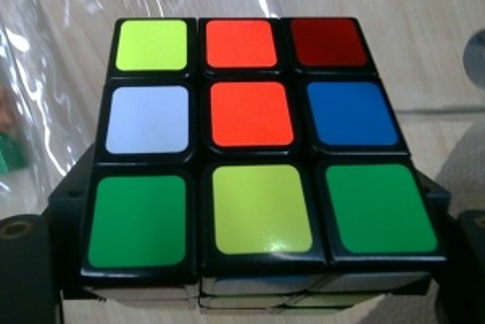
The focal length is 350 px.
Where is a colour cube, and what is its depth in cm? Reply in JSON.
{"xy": [258, 215], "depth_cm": 6.5}
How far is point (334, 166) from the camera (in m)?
0.070
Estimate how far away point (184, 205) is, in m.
0.066
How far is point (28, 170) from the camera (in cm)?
22.4
